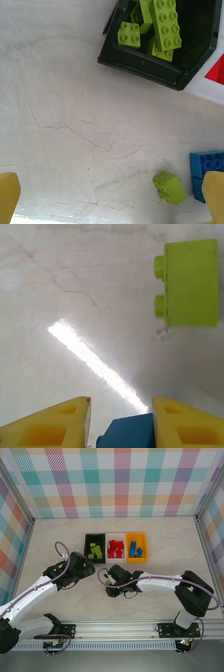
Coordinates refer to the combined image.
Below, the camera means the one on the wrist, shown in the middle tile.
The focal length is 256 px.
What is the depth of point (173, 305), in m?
0.095
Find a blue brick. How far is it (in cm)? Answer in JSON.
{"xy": [123, 443], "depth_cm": 7.8}
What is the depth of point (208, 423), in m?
0.070
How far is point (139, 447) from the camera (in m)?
0.074
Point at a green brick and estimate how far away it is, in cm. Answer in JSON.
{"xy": [188, 283], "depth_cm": 9.3}
